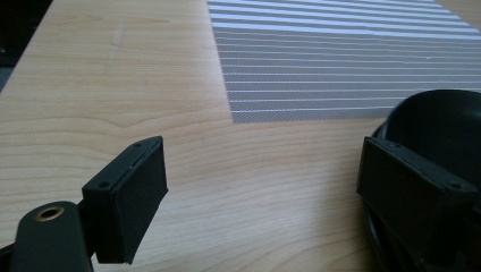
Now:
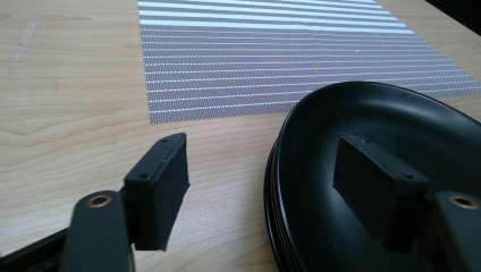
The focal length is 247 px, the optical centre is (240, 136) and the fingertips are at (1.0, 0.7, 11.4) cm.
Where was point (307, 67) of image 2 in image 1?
[378, 73]
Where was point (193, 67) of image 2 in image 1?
[266, 69]
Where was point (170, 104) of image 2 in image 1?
[250, 105]
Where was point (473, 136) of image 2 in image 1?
out of view
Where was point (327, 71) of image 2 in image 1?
[399, 78]
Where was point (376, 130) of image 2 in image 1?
[469, 143]
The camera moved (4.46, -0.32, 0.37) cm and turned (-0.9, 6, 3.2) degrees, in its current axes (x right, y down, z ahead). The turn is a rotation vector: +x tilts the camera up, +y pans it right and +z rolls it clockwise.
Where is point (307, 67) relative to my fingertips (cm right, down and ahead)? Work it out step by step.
Match in image 1: (378, 73)
Lens distortion: small
Corrected for the turn = (378, 73) rotated by (0.9, -6, -3.2) degrees = (343, 66)
Shift in x = 343 - 307 = 36 px
Pixels from centre = 343 - 240 = 103 px
Depth = (focal length * move right - pixels from centre * move ahead) / shift = (247 * 4.46 - 103 * 0.37) / 36 = (1101.62 - 38.11) / 36 = 1063.51 / 36 = 29.5 cm
Right of the camera = (x - centre x) * depth / focal length = (307 - 240) * 29.5 / 247 = 8.0 cm
Down from the camera = (y - centre y) * depth / focal length = (67 - 136) * 29.5 / 247 = -8.2 cm
From the fingertips = (right, down, depth) - fingertips = (8.0, -8.2, 29.5) - (1.0, 0.7, 11.4) = (7.0, -8.9, 18.1) cm
Is that point where the fingertips would close? no
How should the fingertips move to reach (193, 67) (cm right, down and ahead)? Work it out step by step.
Match in image 1: (266, 69)
Lens distortion: small
Corrected for the turn = (266, 69) rotated by (0.9, -6, -3.2) degrees = (236, 65)
Shift in x = 236 - 193 = 43 px
Pixels from centre = 236 - 240 = -4 px
Depth = (focal length * move right - pixels from centre * move ahead) / shift = (247 * 4.46 - (-4) * 0.37) / 43 = (1101.62 - (-1.48)) / 43 = 1103.1 / 43 = 25.7 cm
Right of the camera = (x - centre x) * depth / focal length = (193 - 240) * 25.7 / 247 = -4.9 cm
Down from the camera = (y - centre y) * depth / focal length = (67 - 136) * 25.7 / 247 = -7.2 cm
From the fingertips = (right, down, depth) - fingertips = (-4.9, -7.2, 25.7) - (1.0, 0.7, 11.4) = (-5.9, -7.9, 14.3) cm
Is that point where the fingertips would close? no
